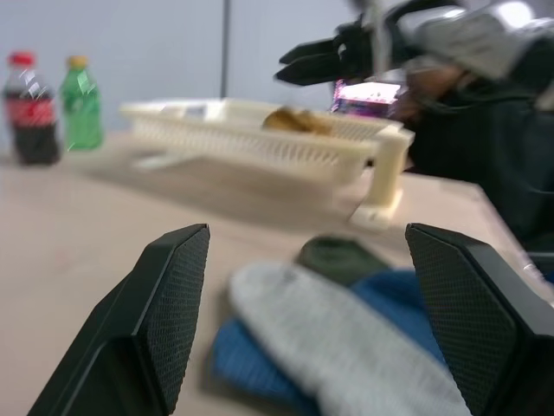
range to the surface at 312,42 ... 39.4 cm.
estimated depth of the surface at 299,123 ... 47.4 cm.
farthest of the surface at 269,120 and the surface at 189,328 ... The surface at 269,120.
